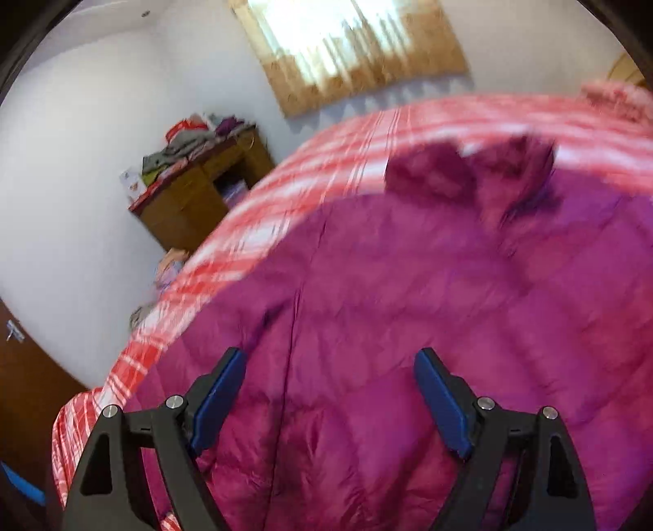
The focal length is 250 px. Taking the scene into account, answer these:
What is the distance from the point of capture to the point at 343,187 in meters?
0.37

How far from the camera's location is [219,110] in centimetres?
176.8

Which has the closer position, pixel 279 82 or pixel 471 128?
pixel 471 128

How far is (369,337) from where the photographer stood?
5.24 inches

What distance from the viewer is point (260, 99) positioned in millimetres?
1667

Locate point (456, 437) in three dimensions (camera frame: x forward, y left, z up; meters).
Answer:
(0.060, -0.040, -0.049)

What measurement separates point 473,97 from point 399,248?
103.0 cm

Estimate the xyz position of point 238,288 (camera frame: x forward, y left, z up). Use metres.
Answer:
(0.213, 0.080, -0.006)

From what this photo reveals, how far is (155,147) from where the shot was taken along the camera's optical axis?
1.49 metres

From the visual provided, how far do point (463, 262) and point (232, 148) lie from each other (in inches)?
77.39

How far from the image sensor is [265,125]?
1.85m

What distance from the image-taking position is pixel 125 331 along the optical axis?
1310 mm

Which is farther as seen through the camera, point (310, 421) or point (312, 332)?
point (312, 332)

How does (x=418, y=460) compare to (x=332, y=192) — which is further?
(x=332, y=192)

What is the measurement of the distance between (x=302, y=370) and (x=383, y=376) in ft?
0.14

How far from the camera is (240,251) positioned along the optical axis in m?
0.34

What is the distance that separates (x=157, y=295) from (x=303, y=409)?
5.863 feet

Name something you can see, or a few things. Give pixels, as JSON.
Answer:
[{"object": "brown door", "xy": [25, 392]}]
